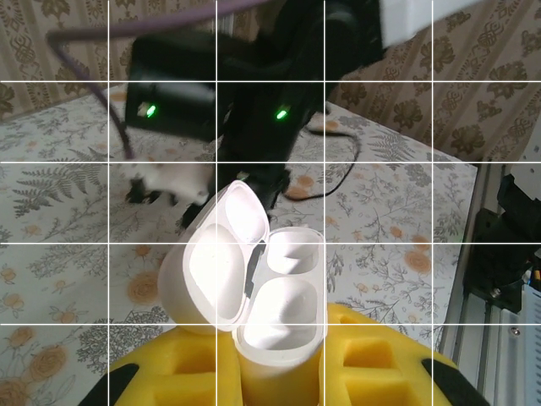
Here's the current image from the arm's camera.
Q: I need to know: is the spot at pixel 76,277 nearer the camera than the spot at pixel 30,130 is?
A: yes
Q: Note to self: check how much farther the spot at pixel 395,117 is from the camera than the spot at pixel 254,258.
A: 689 mm
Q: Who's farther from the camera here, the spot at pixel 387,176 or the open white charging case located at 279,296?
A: the spot at pixel 387,176
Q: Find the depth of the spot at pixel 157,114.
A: 208 mm
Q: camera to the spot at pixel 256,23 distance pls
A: 849 mm
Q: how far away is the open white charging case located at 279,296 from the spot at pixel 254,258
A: 14 mm
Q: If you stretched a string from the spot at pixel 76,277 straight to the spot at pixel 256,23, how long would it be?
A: 756 mm
